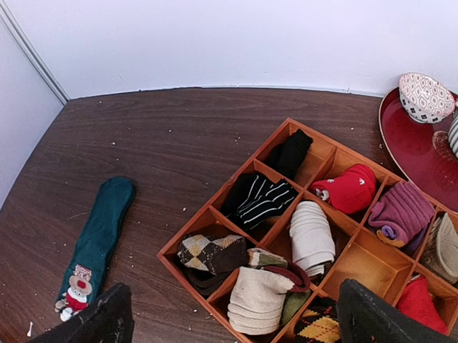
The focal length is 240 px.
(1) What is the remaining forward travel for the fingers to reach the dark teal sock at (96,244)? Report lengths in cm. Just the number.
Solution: 19.9
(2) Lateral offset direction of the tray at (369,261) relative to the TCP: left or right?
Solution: right
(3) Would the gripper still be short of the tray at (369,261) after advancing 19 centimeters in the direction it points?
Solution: no
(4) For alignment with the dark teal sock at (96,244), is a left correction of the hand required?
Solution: yes
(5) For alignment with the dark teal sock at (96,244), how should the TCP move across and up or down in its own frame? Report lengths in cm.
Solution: left by 22.1, down by 15.7
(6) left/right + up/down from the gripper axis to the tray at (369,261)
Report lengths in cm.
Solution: right by 17.3, down by 12.4
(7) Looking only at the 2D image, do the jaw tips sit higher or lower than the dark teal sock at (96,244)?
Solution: lower
